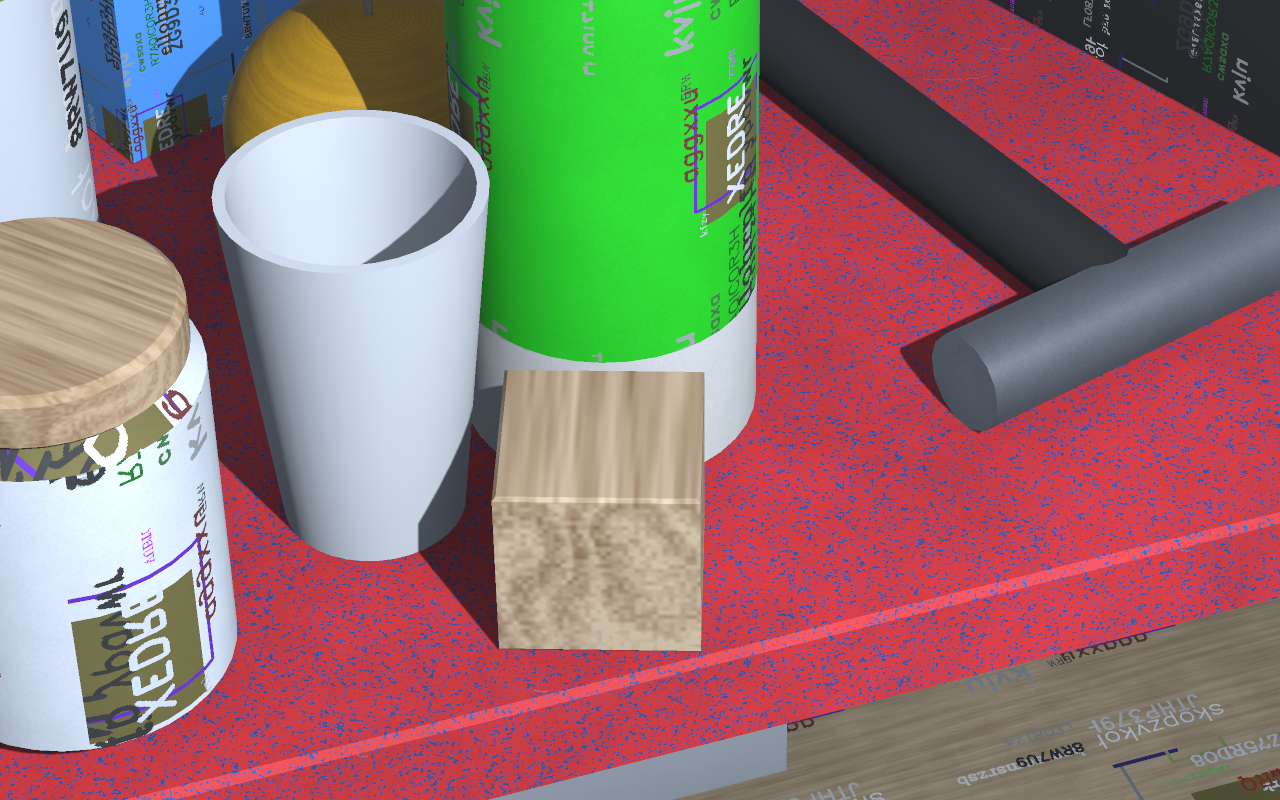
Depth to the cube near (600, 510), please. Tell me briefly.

About 83.8 centimetres.

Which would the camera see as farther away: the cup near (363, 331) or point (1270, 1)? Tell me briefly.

Point (1270, 1).

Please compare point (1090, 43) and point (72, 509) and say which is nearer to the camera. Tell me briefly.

The closer one is point (72, 509).

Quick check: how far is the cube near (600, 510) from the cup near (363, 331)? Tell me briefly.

They're about 6.9 centimetres apart.

